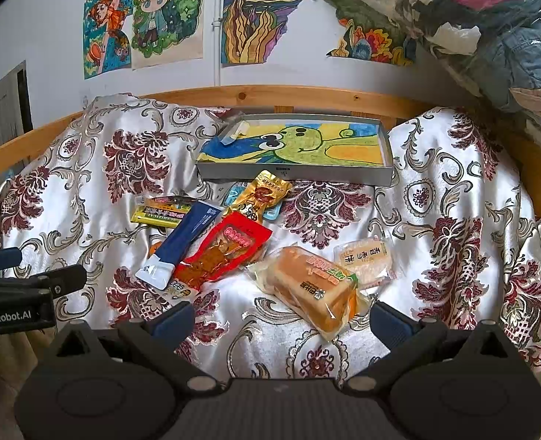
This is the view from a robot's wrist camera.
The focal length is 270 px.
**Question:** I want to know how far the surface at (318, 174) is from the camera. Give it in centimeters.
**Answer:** 44 centimeters

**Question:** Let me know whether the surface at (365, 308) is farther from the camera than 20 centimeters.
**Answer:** yes

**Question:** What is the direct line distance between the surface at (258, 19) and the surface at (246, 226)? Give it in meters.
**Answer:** 0.58 meters

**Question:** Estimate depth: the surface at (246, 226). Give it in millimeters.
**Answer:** 377 millimeters

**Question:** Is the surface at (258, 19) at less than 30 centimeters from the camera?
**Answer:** no

